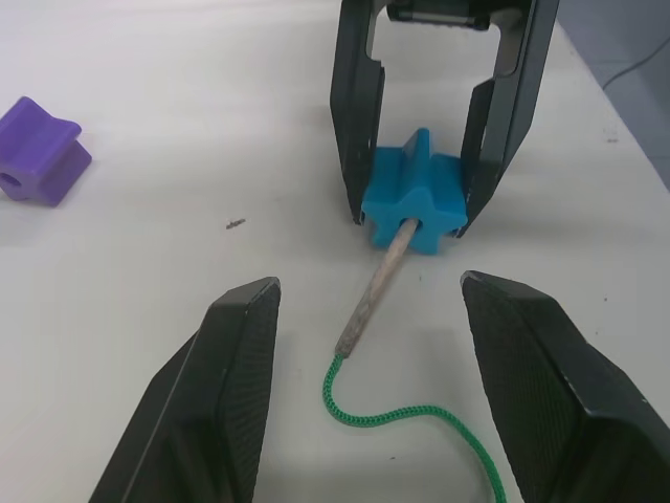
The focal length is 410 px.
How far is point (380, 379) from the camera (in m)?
0.110
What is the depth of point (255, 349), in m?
0.075
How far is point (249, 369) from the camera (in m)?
0.071
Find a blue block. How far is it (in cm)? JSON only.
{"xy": [414, 204], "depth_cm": 11.9}
